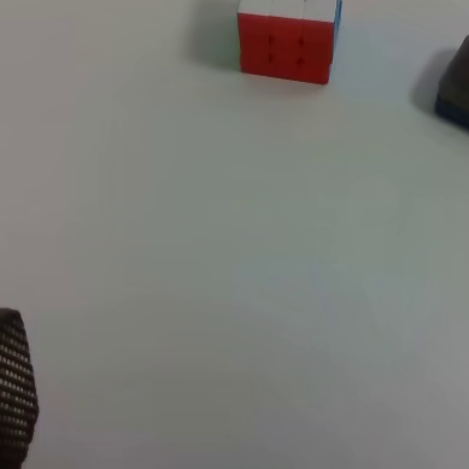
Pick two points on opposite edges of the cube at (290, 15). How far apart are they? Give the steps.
Physical size ≈ 5.7 cm
Edge pixels: (239, 10), (340, 20)
Size in pixels = √((340 − 239)² + (20 − 10)²) = 101 px
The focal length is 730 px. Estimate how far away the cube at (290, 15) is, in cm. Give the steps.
Depth = focal length × physical size ÷ size in pixels = 730 × 5.7 ÷ 101 = 41.2 cm
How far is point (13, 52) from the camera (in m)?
0.457
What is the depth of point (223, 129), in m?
0.434
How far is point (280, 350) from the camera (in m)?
0.370
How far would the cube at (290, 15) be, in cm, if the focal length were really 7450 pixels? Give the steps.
Depth = focal length × physical size ÷ size in pixels = 7450 × 5.7 ÷ 101 = 420.4 cm
